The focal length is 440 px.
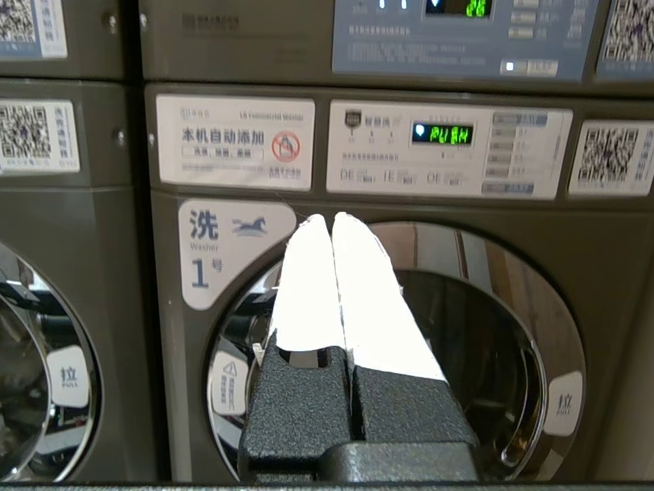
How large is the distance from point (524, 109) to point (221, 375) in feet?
1.67

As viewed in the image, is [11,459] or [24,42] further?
[11,459]

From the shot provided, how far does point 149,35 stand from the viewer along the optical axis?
49.2cm

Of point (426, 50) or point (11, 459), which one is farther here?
point (11, 459)

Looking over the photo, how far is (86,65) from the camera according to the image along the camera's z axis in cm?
50.4

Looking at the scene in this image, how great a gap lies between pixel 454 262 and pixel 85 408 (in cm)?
57.2

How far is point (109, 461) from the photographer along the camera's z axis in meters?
0.68

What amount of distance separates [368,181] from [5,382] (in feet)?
1.98

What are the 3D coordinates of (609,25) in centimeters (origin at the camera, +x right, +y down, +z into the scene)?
(30.2, -23.6, 49.7)

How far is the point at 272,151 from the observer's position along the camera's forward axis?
51.9cm

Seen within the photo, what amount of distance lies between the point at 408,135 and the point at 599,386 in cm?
48.3

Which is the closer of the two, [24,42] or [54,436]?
[24,42]

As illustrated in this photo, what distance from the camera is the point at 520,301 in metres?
0.60

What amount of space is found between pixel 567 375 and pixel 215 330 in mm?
495

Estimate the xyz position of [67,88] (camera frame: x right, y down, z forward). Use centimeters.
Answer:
(-31.1, -18.7, 50.6)

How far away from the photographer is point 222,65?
489 millimetres

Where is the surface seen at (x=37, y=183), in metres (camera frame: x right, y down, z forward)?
(-0.366, -0.078, 0.532)

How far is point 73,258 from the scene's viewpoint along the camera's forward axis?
56.9 cm

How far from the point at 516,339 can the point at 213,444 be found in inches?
18.26

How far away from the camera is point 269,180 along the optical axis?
0.53 meters

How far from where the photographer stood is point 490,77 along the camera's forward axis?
50.0cm
